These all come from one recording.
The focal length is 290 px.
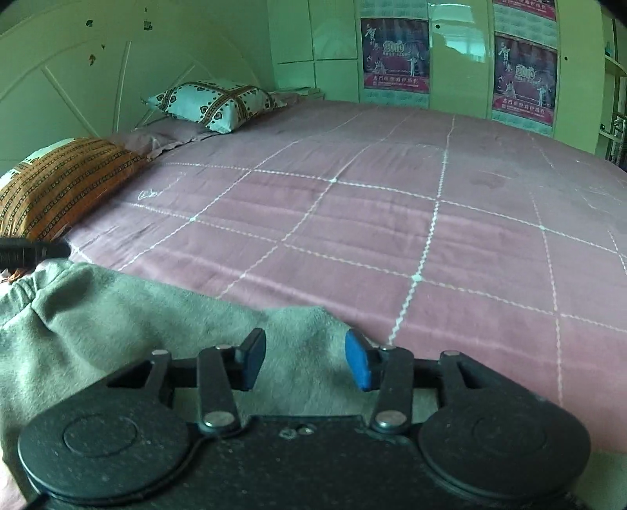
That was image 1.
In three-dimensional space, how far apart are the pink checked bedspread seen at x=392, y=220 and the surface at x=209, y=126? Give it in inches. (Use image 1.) Approximately 26.0 inches
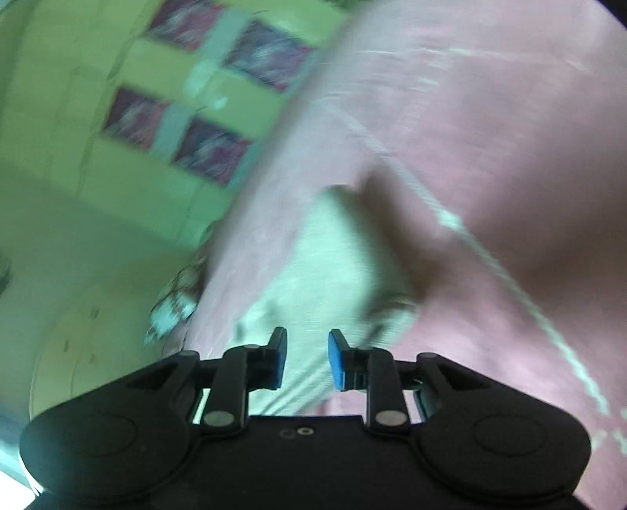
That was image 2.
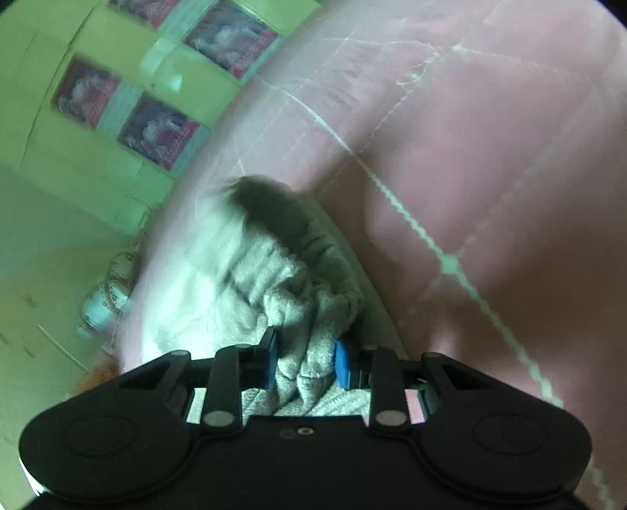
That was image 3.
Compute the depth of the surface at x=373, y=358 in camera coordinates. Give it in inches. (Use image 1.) Approximately 4.0 inches
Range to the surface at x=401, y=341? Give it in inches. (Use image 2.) Approximately 7.2 inches
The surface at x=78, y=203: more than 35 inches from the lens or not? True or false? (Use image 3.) True
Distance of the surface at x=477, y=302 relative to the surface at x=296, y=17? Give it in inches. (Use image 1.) Approximately 74.6 inches
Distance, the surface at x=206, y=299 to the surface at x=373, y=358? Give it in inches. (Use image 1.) Approximately 6.7 inches
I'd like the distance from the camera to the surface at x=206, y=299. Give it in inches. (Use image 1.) Approximately 9.1 inches
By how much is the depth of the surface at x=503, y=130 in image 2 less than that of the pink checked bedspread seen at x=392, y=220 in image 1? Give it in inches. 6.5 inches
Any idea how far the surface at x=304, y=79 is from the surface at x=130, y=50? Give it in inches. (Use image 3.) Approximately 61.0 inches
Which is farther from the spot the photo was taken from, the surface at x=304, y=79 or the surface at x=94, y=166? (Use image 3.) The surface at x=94, y=166
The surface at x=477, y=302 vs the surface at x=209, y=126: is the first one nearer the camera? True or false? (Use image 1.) True
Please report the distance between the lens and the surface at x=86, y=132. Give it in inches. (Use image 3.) Approximately 53.2 inches
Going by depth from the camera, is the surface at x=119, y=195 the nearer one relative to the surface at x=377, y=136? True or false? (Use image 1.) True
